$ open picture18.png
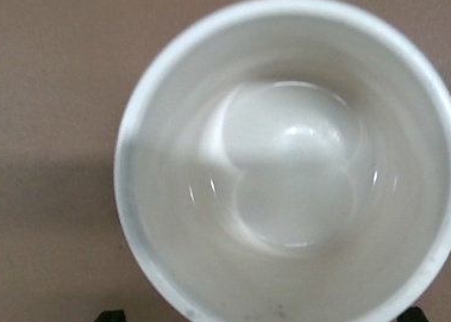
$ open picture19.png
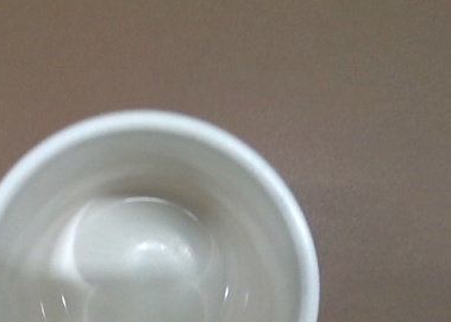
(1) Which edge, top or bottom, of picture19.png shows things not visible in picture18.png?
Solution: top
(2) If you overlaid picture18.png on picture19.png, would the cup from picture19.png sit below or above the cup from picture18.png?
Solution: below
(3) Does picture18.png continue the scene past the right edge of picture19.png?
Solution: no
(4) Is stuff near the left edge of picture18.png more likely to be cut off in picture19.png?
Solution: yes
